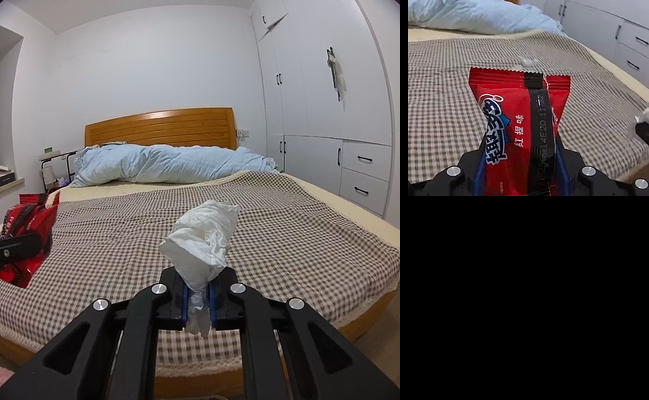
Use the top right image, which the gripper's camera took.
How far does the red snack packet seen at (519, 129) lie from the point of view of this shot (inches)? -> About 3.9 inches.
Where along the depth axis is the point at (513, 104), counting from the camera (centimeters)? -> About 10.3 centimeters.
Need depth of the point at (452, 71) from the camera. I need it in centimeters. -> About 54.4 centimeters.
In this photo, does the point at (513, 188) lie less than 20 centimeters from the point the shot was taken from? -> Yes.
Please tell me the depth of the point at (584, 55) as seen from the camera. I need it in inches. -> About 36.2 inches.
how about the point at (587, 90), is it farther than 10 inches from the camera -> Yes.
